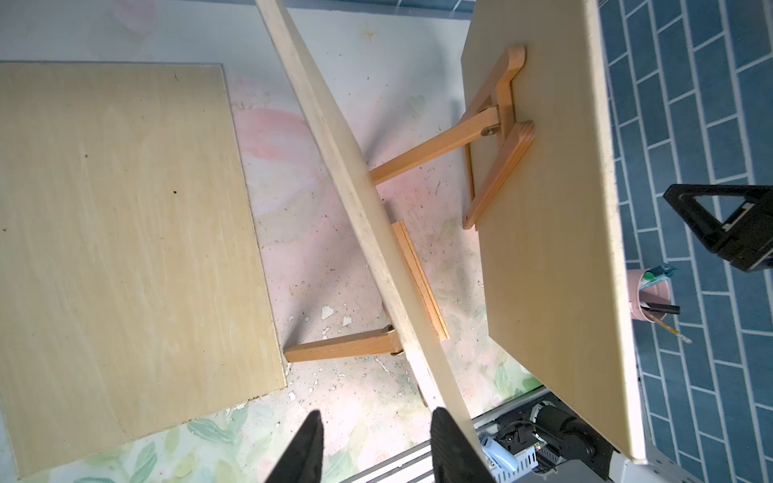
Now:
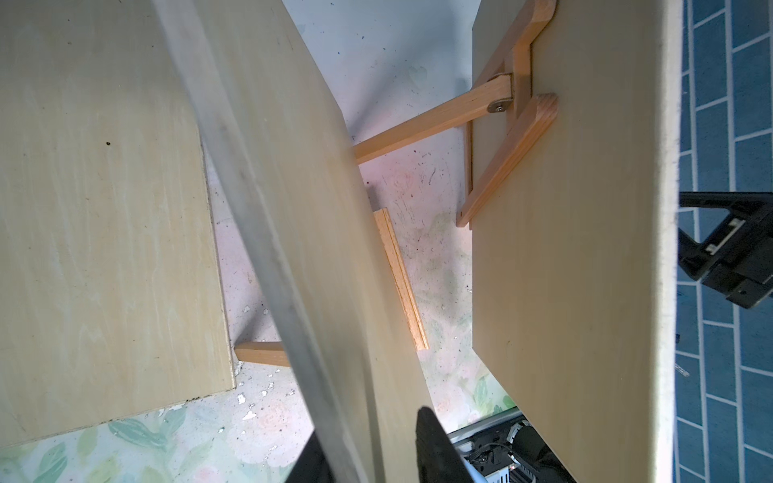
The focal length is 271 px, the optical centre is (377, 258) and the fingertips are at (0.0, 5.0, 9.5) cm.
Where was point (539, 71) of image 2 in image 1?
[519, 102]
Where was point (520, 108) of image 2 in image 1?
[507, 131]
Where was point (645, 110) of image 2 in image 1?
[588, 136]
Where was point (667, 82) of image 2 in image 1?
[597, 119]
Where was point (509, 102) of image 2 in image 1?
[497, 127]
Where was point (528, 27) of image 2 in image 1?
[506, 72]
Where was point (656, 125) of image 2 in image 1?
[596, 146]
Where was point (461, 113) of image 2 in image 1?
[460, 139]
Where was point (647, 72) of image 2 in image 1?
[585, 112]
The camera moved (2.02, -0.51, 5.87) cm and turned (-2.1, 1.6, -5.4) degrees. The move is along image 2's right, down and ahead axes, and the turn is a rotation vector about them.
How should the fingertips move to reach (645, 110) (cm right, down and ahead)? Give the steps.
In image 1: (588, 136)
Lens distortion: small
With the camera's turn undone = (588, 136) rotated by (2.1, -1.6, 5.4) degrees = (590, 147)
Parallax in x = 590 − 645 = -55 px
Pixels from centre = 590 − 377 = 213 px
Depth = (focal length × move right − pixels from centre × move ahead) ÷ parallax = (271 × 2.02 − 213 × 5.87) ÷ (-55) = (547.42 − 1250.31) ÷ (-55) = -702.89 ÷ (-55) = 12.8 cm
Right of the camera ≈ 12.7 cm
Down from the camera ≈ -6.6 cm
From the fingertips = (right, down, depth) − fingertips = (12.7, -6.6, 12.8) − (0.0, 5.0, 9.5) = (12.7, -11.6, 3.3) cm
Would closing now pinch that exact spot? no
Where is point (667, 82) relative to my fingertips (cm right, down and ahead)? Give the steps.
In image 1: (597, 119)
Lens distortion: small
With the camera's turn undone = (597, 119) rotated by (2.1, -1.6, 5.4) degrees = (601, 131)
Parallax in x = 601 − 667 = -66 px
Pixels from centre = 601 − 377 = 224 px
Depth = (focal length × move right − pixels from centre × move ahead) ÷ parallax = (271 × 2.02 − 224 × 5.87) ÷ (-66) = (547.42 − 1314.88) ÷ (-66) = -767.46 ÷ (-66) = 11.6 cm
Right of the camera ≈ 12.4 cm
Down from the camera ≈ -7.1 cm
From the fingertips = (right, down, depth) − fingertips = (12.4, -7.1, 11.6) − (0.0, 5.0, 9.5) = (12.4, -12.1, 2.1) cm
Would closing now pinch that exact spot? no
